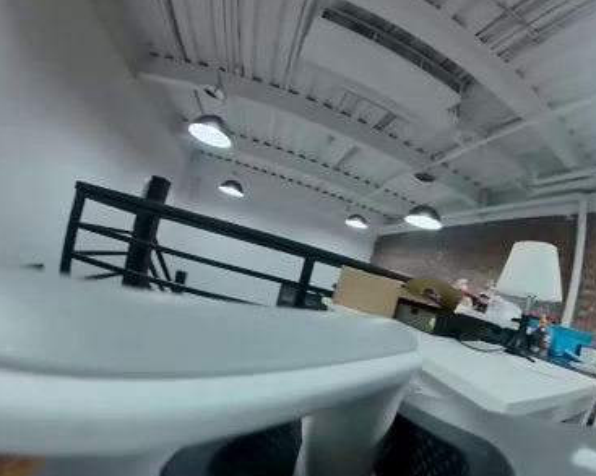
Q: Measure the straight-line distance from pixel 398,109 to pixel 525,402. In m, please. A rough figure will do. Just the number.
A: 2.8
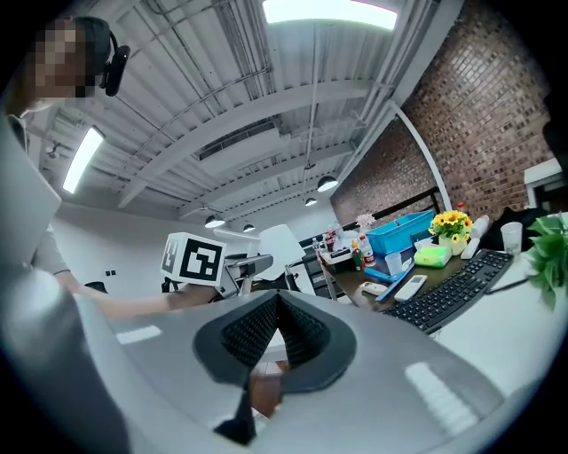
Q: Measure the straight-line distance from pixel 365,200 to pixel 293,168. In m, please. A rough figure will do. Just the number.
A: 2.4
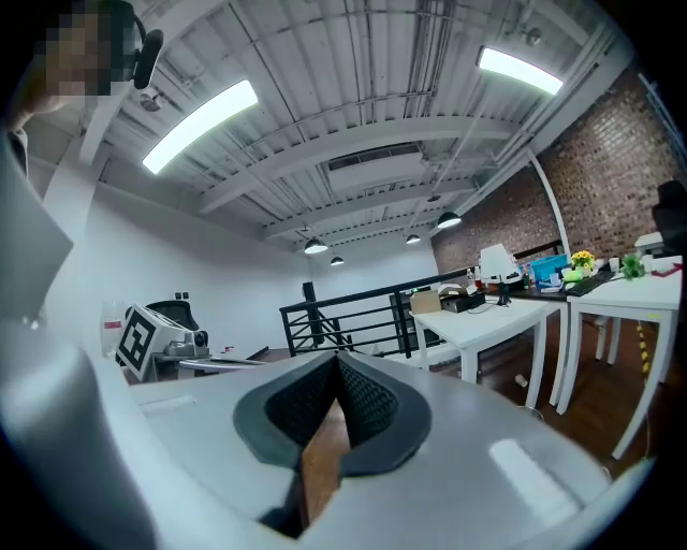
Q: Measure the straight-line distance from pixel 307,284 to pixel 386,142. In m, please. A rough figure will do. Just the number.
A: 2.6
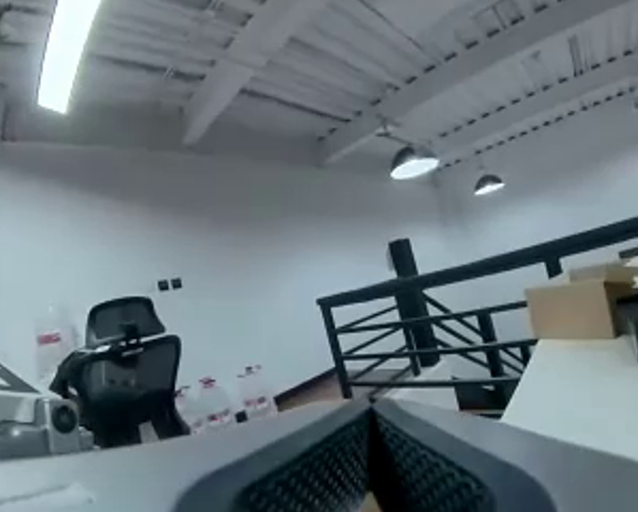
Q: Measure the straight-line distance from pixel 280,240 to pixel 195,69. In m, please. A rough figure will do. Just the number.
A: 1.9
